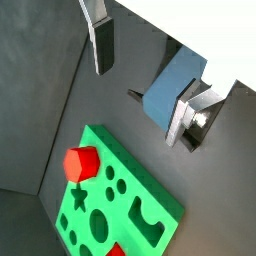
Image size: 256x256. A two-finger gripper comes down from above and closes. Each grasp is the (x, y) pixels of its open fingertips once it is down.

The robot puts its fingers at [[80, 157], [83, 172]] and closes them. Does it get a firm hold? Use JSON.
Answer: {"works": false, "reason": "too_narrow"}

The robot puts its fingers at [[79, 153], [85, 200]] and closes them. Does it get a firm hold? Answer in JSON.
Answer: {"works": false, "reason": "finger_hits_object"}

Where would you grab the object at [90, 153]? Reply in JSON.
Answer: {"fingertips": [[81, 139], [87, 186]]}

